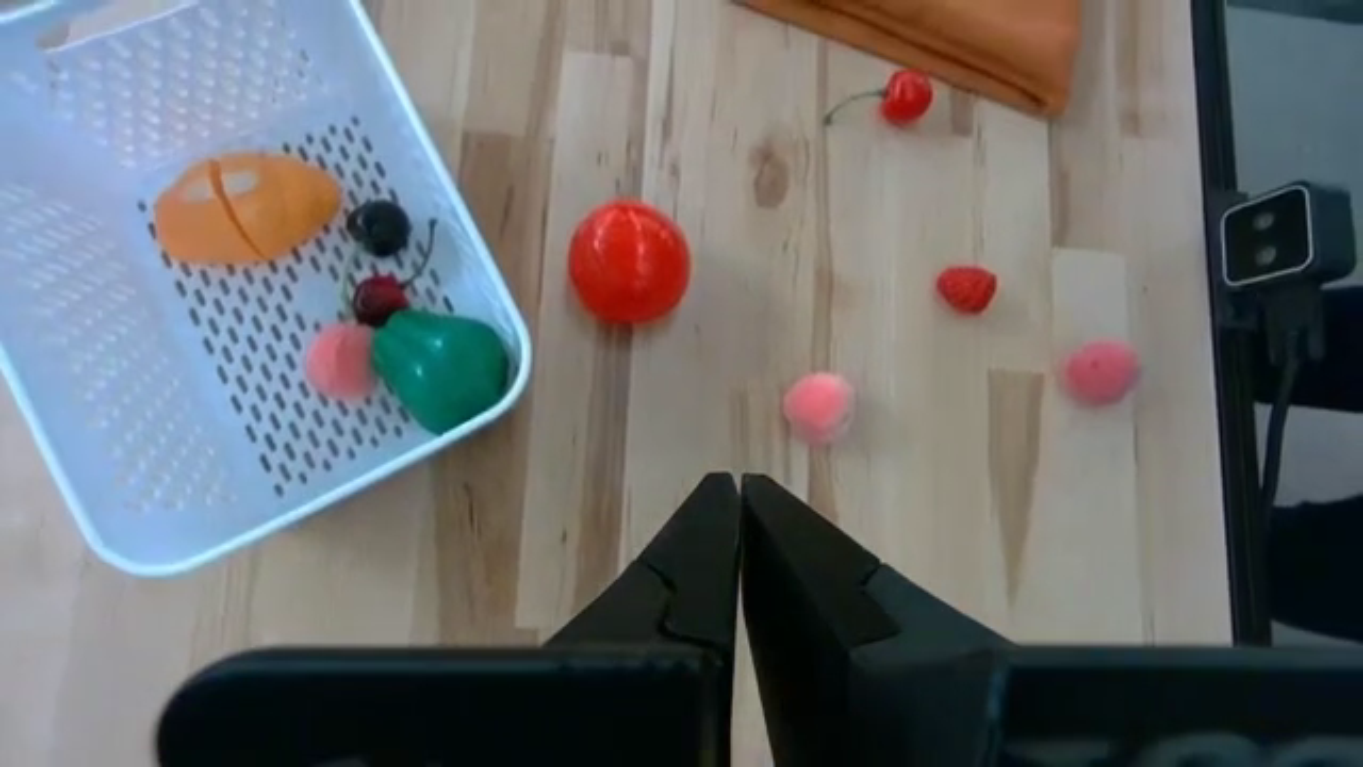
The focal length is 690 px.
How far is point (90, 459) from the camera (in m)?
0.223
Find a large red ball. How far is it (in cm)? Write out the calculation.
Position in the image: (627, 252)
Edge pixels: (629, 201), (629, 322)
Size in the image = 322 - 201 = 121 px
Actual size ~ 5.2 cm
Depth = focal length * actual size / size in the image = 690 * 5.2 / 121 = 29.7 cm
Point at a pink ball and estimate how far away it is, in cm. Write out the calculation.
Position in the image: (1104, 363)
Edge pixels: (1101, 341), (1101, 405)
Size in the image = 405 - 341 = 64 px
Actual size ~ 3.2 cm
Depth = focal length * actual size / size in the image = 690 * 3.2 / 64 = 34.5 cm
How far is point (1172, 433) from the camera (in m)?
0.364
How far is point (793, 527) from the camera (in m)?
0.085
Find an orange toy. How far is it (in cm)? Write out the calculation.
Position in the image: (248, 203)
Edge pixels: (248, 154), (248, 263)
Size in the image = 263 - 154 = 109 px
Actual size ~ 4.5 cm
Depth = focal length * actual size / size in the image = 690 * 4.5 / 109 = 28.5 cm
